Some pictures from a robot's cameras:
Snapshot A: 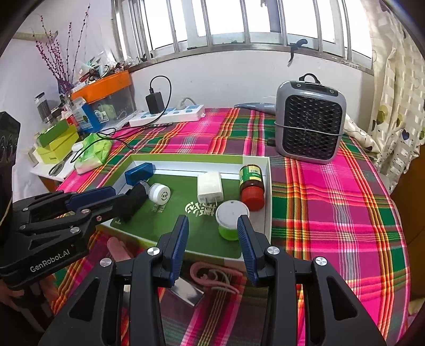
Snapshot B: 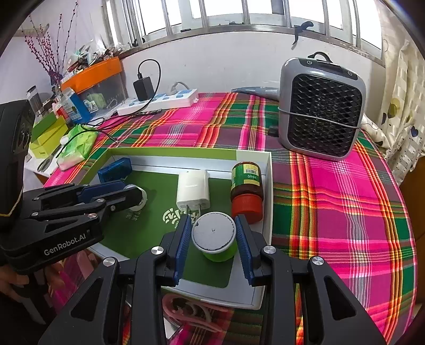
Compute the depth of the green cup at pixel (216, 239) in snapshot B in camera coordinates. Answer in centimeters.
10.1
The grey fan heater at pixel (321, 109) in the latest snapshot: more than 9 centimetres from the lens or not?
Yes
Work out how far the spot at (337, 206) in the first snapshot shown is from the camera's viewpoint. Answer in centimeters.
17.6
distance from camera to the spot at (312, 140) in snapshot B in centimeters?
17.5
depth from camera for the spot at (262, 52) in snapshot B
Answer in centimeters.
39.4
